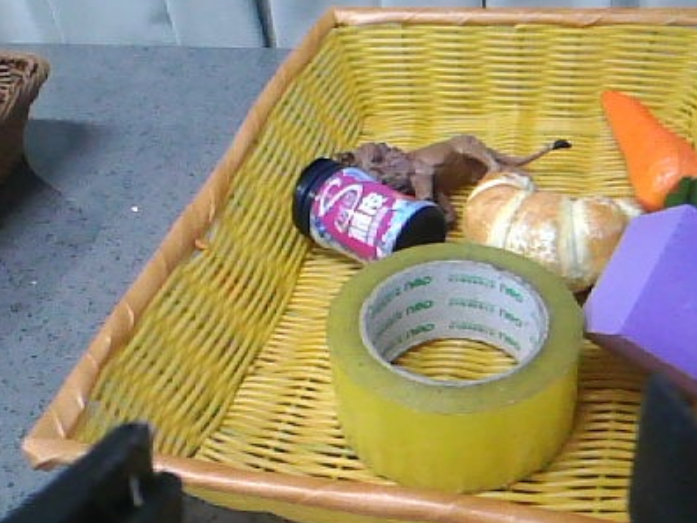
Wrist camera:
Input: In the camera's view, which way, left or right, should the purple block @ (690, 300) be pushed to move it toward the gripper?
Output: left
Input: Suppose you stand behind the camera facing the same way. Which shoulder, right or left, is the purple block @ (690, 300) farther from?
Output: left
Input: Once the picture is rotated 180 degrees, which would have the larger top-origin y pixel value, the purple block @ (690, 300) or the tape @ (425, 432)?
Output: the purple block
